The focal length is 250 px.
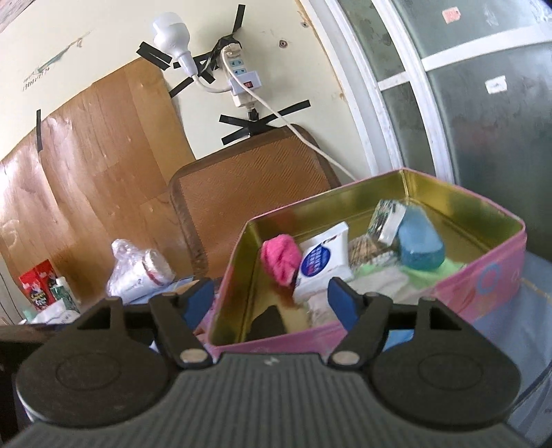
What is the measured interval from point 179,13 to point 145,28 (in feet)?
0.28

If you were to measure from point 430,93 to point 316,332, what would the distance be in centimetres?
38.2

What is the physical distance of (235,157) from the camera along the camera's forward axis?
49.3cm

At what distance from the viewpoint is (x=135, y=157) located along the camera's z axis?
0.48m

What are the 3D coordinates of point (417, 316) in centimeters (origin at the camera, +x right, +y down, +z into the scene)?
(4.7, 3.0, 7.0)

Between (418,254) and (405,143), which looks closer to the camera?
(418,254)

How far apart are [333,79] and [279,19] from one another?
19.8cm

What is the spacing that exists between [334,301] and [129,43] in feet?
2.14

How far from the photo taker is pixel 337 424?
3.7cm

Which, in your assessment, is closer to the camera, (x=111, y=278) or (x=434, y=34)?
(x=434, y=34)

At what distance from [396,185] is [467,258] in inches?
8.09

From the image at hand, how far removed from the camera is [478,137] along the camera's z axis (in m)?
0.26

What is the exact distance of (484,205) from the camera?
0.19 m

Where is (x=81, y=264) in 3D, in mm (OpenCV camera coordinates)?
(-472, 100, 510)

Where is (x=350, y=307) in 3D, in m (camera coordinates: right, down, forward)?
(0.032, 0.033, 0.096)

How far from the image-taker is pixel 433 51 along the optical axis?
0.847 ft

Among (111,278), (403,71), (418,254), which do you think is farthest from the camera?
(111,278)

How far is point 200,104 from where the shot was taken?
19.22 inches

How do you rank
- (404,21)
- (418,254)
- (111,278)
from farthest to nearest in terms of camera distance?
(111,278), (404,21), (418,254)

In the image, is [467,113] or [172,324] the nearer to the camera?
[172,324]

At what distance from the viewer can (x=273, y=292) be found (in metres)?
0.30

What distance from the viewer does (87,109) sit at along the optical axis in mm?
428

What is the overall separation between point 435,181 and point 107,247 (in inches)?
25.58
